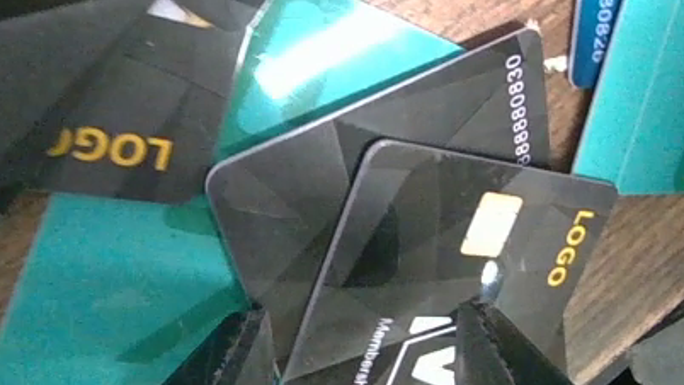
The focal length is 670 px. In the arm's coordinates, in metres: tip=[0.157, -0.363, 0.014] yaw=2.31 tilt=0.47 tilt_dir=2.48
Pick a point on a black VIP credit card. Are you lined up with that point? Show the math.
Black VIP credit card: pixel (276, 193)
Spot straight below the gripper: (345, 320)
Offset right in the picture ≈ -0.010 m
Offset up in the picture ≈ 0.025 m
Picture right, in the arm's axes = (cos(yaw), sin(yaw)) = (cos(2.31), sin(2.31)) = (-0.674, 0.739)
Picture up, in the arm's axes = (-sin(yaw), cos(yaw)) = (-0.739, -0.674)
Move = offset right × picture right + offset up × picture up = -0.010 × (-0.674, 0.739) + 0.025 × (-0.739, -0.674) = (-0.012, -0.024) m
Target = tip + move = (0.157, -0.363) + (-0.012, -0.024) = (0.145, -0.387) m
Length of the move = √((-0.012)² + (-0.024)²) = 0.027 m
Lined up (within 0.02 m)? 0.027 ≥ 0.02, so no
